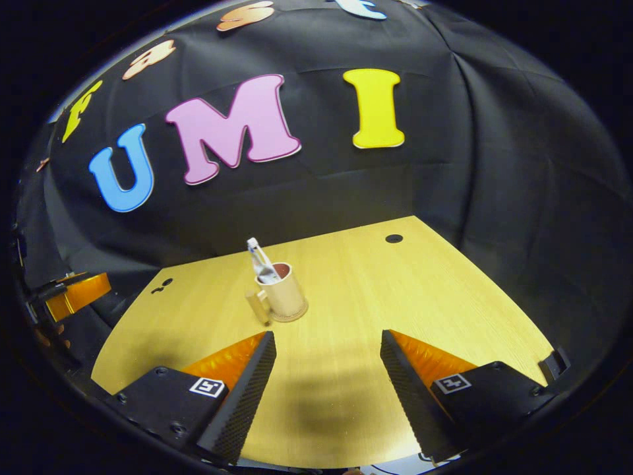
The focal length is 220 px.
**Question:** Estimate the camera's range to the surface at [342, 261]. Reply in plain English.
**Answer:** The range from the camera to the surface at [342, 261] is 0.559 metres.

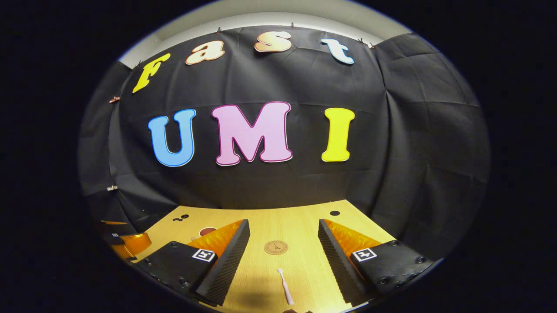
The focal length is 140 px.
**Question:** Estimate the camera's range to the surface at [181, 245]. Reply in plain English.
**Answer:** The range from the camera to the surface at [181, 245] is 0.067 metres.

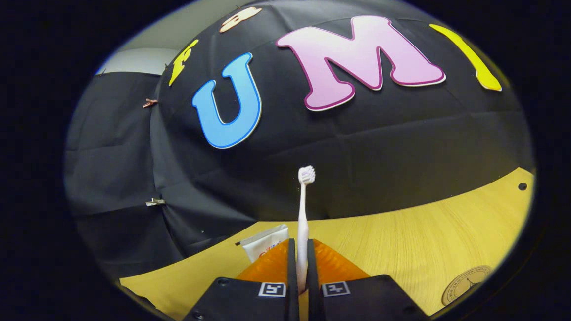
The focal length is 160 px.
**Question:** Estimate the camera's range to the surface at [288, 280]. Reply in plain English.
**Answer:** The range from the camera to the surface at [288, 280] is 0.068 metres.

